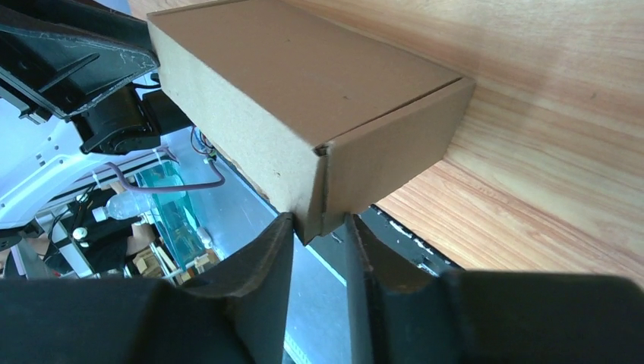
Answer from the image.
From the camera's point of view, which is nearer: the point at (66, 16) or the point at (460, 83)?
the point at (460, 83)
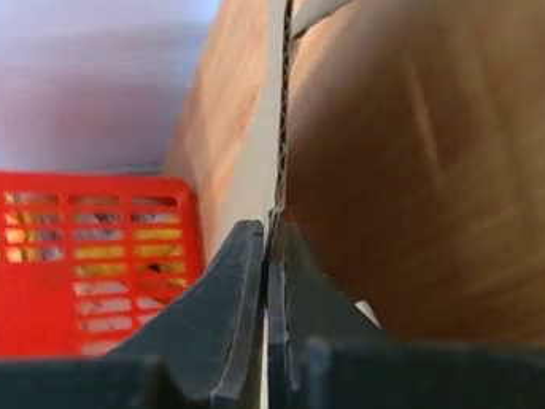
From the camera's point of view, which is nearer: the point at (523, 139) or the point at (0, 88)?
the point at (523, 139)
